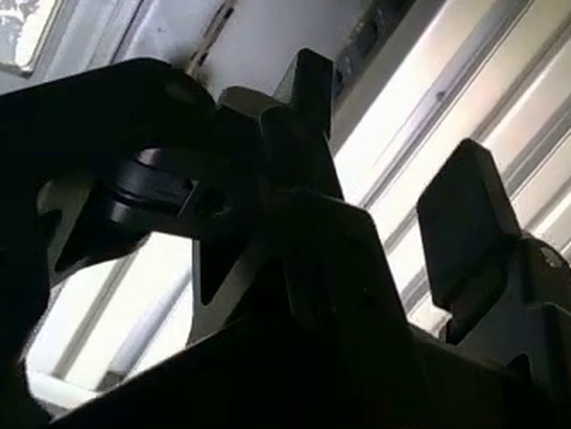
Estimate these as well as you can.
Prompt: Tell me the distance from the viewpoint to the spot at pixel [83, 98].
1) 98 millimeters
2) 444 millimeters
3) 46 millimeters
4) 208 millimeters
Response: 1

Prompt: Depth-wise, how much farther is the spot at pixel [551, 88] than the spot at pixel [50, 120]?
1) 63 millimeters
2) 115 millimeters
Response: 2

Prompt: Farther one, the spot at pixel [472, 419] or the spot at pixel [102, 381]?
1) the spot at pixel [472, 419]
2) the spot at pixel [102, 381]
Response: 2

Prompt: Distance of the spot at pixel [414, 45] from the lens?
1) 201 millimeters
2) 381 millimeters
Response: 1

